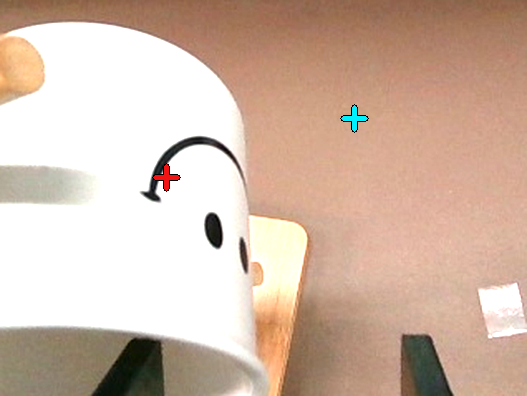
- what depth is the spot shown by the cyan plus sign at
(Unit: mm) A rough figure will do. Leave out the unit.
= 442
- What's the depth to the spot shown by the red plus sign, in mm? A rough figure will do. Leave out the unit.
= 148
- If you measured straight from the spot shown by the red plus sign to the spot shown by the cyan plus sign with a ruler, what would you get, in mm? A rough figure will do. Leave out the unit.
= 310
